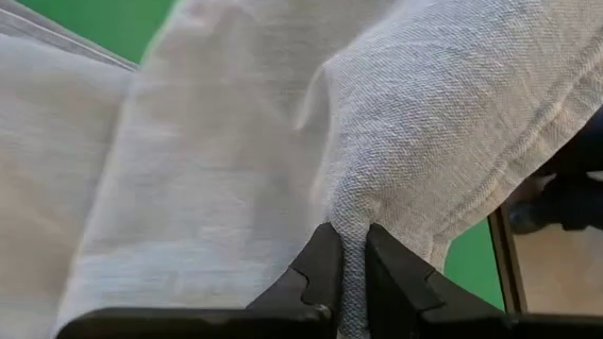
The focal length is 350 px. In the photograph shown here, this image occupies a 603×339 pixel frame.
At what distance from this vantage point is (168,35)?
251 mm

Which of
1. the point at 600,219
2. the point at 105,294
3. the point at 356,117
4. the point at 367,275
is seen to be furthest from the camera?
the point at 600,219

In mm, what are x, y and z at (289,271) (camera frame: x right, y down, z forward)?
(-2, 21, 72)

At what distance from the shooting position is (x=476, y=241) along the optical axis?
0.288 meters

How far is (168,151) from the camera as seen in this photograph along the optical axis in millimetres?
243

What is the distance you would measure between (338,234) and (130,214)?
0.183 metres

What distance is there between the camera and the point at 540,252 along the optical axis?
1.224 meters

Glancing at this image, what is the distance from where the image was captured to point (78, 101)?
24.9 cm

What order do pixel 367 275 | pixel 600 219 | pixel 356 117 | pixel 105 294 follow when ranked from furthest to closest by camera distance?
pixel 600 219 > pixel 105 294 > pixel 356 117 > pixel 367 275

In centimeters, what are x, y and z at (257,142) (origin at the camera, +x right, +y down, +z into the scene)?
(-3.0, -1.8, 24.2)

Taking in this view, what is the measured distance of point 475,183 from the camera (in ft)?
0.424

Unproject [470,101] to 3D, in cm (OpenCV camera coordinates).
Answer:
(5.8, -2.3, 11.7)

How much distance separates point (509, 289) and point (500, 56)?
24.4 cm

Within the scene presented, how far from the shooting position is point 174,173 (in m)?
0.239

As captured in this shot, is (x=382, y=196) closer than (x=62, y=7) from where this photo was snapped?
Yes

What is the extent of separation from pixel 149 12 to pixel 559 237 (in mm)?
1502

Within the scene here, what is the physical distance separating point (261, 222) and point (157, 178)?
0.079m

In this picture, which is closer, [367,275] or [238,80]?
[367,275]

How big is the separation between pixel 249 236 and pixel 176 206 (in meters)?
0.055

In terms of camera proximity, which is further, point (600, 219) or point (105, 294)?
point (600, 219)

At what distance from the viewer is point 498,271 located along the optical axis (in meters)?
0.287

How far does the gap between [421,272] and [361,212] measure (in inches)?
1.40

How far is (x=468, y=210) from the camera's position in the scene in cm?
13.3
